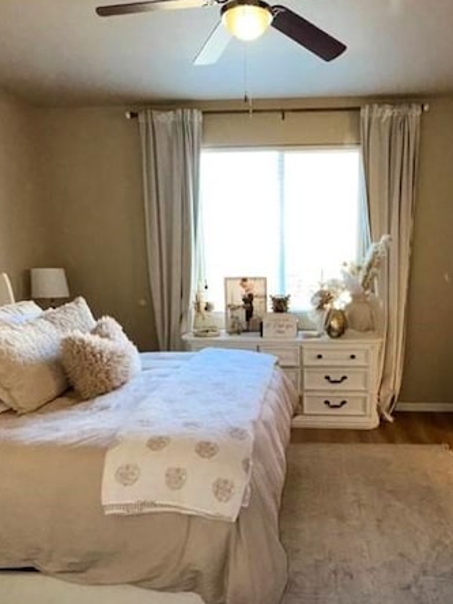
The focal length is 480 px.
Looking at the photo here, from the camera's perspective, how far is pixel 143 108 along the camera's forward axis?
440cm

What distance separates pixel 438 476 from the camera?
9.17 ft

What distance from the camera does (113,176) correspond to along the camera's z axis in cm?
449

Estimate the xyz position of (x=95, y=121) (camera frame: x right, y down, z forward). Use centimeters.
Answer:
(-103, -141, 449)

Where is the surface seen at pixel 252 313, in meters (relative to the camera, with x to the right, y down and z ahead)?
(0.24, 0.14, 4.18)

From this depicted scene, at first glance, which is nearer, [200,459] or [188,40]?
[200,459]

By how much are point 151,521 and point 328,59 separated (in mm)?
2177

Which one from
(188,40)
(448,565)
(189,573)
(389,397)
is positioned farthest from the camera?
(389,397)

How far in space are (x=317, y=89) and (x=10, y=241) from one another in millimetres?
2596

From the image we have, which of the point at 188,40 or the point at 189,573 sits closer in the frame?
the point at 189,573

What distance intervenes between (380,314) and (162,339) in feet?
6.24

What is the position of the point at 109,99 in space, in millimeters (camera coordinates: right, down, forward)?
(-873, -1507, 4292)

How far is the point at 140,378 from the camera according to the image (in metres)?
2.53

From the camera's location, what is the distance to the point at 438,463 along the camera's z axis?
2.99 m

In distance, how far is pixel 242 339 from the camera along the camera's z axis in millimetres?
3954

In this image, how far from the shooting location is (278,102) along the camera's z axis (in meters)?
4.17

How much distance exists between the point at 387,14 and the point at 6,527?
9.47 ft

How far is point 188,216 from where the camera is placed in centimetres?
427

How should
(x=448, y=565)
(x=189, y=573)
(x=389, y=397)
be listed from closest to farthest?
(x=189, y=573), (x=448, y=565), (x=389, y=397)

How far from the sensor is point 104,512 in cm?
155

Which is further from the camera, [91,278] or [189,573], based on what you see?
[91,278]

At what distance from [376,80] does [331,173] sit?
750mm

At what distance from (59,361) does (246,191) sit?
248 centimetres
